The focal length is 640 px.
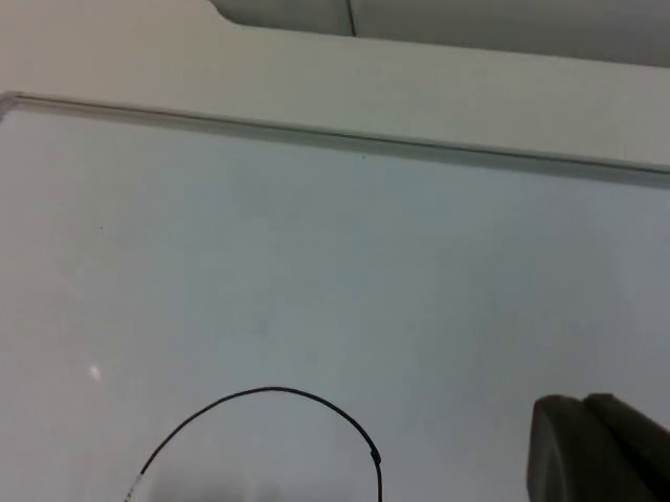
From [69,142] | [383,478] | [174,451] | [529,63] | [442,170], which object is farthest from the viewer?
[69,142]

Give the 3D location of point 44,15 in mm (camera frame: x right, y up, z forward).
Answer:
(-255, 224, 567)

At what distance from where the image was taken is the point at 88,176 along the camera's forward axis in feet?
1.528

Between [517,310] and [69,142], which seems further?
[69,142]

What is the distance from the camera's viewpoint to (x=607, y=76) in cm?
43.4

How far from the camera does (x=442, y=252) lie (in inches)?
15.25

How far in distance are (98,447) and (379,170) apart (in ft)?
0.792

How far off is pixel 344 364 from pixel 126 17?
1.222 feet

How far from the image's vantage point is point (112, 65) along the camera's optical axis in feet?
1.712

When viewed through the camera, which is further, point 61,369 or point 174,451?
point 61,369

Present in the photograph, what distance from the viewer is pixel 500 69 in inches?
17.79

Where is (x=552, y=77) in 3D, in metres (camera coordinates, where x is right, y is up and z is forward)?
(0.150, 0.131, 0.441)

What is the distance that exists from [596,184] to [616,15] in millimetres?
145

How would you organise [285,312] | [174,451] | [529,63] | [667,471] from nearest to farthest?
[667,471] < [174,451] < [285,312] < [529,63]

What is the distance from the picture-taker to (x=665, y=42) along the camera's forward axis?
1.499 ft

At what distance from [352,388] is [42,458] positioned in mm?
184

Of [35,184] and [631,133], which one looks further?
[35,184]

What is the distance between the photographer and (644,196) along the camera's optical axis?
38.1cm

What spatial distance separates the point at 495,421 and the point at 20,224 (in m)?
0.348

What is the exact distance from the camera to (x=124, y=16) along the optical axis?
548mm

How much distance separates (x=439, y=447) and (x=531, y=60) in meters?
0.279

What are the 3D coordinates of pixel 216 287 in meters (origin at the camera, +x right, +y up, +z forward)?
(-0.074, -0.011, 0.404)

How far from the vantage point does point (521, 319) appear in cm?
36.0
